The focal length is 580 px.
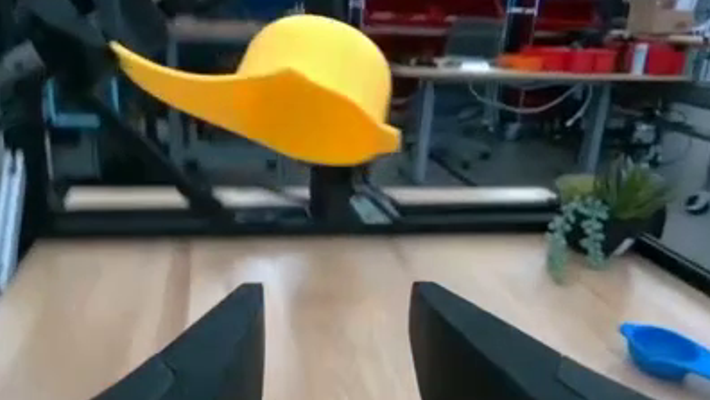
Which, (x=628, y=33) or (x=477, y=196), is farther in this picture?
(x=628, y=33)

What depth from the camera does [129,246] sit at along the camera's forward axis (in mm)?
645

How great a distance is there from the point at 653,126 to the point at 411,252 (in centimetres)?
391.2

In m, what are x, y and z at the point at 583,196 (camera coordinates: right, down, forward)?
(0.261, -0.004, 0.711)

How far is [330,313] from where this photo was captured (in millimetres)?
547

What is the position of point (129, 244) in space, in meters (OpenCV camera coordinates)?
(-0.263, 0.052, 0.650)

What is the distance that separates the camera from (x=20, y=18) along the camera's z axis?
29.4 cm

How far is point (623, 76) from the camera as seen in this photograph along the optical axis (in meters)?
3.482

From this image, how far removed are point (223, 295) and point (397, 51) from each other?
12.868 ft

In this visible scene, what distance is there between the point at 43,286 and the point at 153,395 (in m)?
0.567

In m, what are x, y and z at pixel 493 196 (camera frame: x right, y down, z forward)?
(0.196, -0.005, 0.868)

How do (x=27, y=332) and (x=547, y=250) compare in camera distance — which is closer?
(x=27, y=332)

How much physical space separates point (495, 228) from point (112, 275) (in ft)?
1.545

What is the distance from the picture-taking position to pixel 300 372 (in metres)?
0.456

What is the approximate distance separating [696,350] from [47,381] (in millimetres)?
513

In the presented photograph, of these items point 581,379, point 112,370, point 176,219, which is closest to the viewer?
point 581,379

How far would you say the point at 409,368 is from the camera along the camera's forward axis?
0.476 metres

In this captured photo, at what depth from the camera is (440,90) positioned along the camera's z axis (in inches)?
164.04

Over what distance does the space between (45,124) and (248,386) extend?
620mm

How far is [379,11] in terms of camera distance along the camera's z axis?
172.32 inches

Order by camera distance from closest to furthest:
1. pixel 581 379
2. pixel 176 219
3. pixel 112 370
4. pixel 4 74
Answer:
pixel 581 379 < pixel 4 74 < pixel 112 370 < pixel 176 219

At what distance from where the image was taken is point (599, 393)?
0.068m

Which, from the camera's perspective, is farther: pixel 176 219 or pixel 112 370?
pixel 176 219
